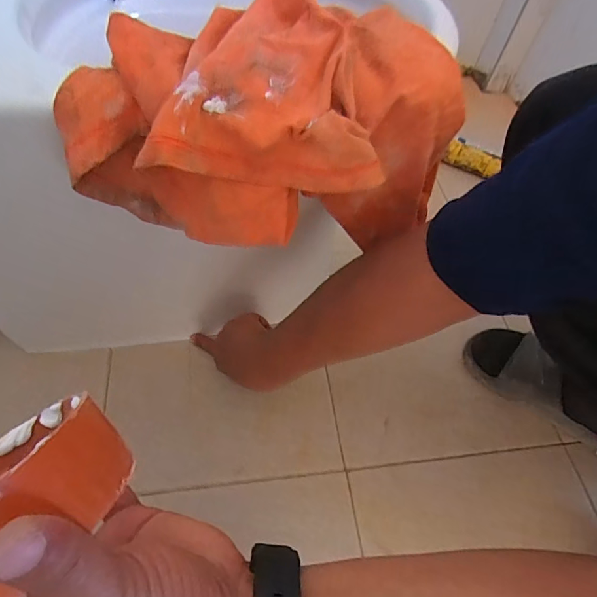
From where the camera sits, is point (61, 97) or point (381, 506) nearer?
point (61, 97)

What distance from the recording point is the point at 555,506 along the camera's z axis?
54.4 cm

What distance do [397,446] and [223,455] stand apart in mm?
225

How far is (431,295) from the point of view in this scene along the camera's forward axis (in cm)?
30.8

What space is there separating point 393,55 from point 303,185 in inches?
4.46

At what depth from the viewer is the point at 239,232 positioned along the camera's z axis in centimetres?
32.6

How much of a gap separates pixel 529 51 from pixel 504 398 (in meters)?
0.894

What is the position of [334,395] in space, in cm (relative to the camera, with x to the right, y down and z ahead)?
(4.9, 13.2, 58.7)

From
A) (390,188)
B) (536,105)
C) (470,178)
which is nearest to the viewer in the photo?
(390,188)

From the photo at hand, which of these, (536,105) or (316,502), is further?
(316,502)

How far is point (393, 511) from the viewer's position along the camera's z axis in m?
0.515

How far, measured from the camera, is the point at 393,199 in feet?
1.154

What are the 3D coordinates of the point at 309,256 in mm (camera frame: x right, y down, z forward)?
(15, -59, 592)

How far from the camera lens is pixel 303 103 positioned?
0.277m

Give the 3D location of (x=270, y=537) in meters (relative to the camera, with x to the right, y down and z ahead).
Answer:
(-0.033, 0.270, 0.485)

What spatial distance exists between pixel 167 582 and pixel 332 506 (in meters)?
0.376

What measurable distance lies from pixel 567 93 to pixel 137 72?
1.164ft

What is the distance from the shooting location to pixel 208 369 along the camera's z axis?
1.931ft

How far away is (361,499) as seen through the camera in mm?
518

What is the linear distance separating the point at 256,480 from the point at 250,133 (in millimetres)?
411

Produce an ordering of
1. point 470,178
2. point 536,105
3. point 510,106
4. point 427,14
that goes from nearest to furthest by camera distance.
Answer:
1. point 536,105
2. point 427,14
3. point 470,178
4. point 510,106

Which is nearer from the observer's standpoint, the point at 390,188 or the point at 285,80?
the point at 285,80

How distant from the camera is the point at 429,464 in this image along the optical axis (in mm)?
554
